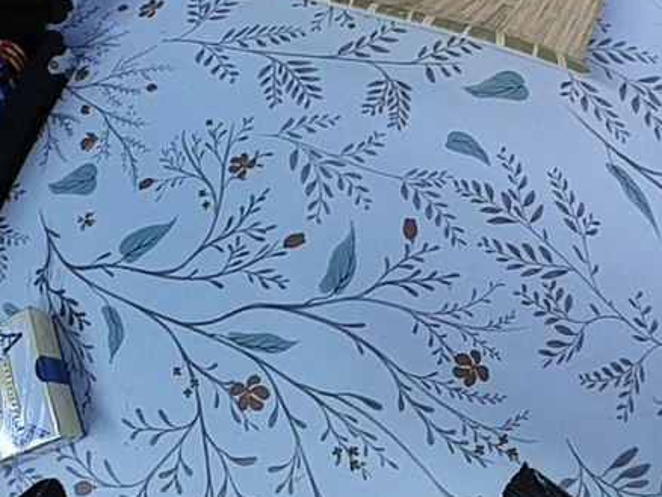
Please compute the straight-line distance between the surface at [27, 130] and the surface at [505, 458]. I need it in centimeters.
30.0cm
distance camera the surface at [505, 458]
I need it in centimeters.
18.3cm
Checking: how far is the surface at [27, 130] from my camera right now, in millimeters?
261mm
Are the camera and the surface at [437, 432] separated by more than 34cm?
no
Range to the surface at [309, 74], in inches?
10.0in
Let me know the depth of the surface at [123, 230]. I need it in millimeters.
240mm
